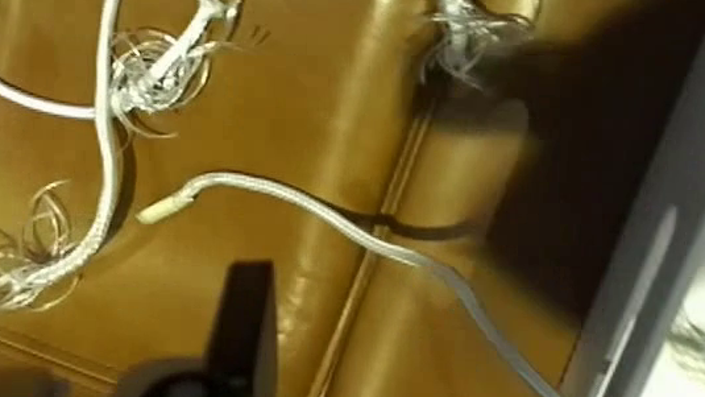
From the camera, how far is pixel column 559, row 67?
423 mm
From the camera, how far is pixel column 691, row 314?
437 mm
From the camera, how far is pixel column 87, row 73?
456 mm
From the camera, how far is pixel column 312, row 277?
458 mm
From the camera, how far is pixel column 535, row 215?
440 mm
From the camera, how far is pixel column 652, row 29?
415 mm
